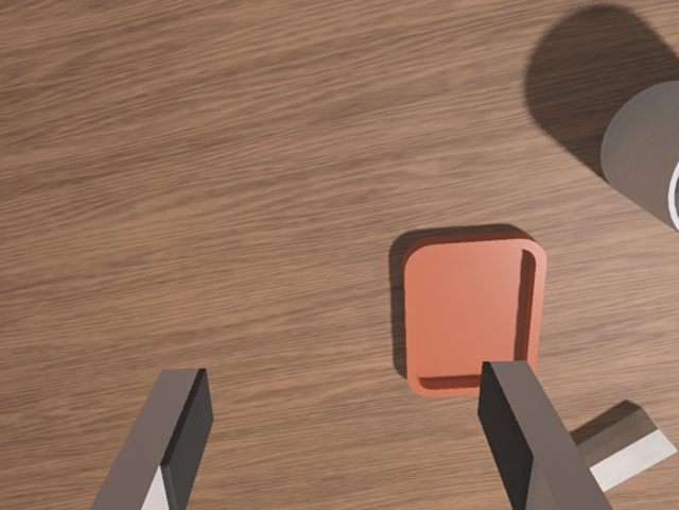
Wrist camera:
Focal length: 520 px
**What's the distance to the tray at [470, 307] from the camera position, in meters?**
0.410 m

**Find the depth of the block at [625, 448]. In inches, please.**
17.4 in

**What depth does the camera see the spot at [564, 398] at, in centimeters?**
45.2 cm

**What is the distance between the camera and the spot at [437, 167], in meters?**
0.364 m

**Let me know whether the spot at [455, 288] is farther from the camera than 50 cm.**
No

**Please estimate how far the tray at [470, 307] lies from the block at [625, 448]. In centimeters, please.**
18.8 cm

